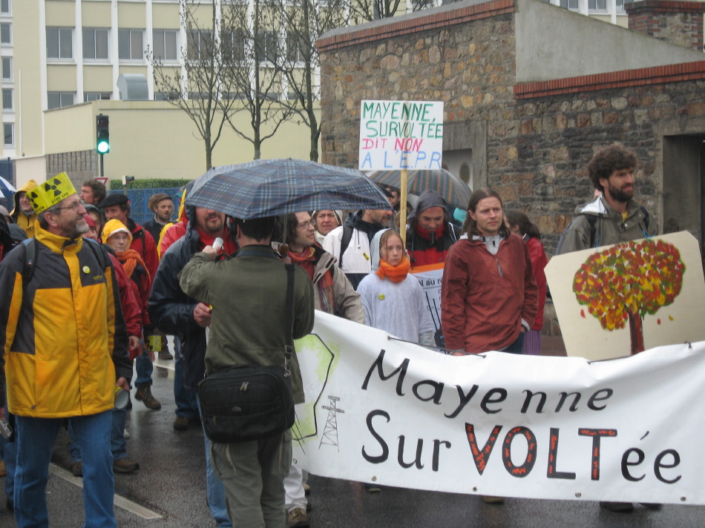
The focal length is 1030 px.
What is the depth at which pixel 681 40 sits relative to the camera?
19.5 metres

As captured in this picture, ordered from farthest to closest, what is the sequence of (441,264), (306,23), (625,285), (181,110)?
(181,110) > (306,23) > (441,264) > (625,285)

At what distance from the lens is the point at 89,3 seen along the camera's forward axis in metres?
59.2

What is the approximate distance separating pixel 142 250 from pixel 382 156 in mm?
2385

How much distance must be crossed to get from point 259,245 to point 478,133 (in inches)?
451

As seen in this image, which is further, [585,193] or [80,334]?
[585,193]

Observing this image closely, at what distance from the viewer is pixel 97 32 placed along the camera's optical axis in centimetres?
5994

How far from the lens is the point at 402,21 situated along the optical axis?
1681 centimetres

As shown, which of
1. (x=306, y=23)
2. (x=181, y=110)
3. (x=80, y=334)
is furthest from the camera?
(x=181, y=110)

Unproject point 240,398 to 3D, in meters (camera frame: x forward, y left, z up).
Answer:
(4.39, 0.48, -0.58)

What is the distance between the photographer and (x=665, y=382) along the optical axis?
554 centimetres

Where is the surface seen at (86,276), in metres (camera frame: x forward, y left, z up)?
(5.20, 1.34, -0.07)

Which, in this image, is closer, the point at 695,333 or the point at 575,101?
the point at 695,333

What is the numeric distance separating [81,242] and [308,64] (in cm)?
2580

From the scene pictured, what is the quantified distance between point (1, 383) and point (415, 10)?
2232cm

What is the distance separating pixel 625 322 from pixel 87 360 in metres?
3.11

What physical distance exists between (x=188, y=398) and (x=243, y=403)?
172 inches

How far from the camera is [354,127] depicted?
59.7ft

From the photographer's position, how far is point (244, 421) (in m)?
4.40

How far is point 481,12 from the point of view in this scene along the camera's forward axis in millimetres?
15422

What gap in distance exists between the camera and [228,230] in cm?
514

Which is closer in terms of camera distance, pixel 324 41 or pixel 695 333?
pixel 695 333

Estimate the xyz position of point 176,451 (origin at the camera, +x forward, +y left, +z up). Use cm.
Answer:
(782, 134, -142)
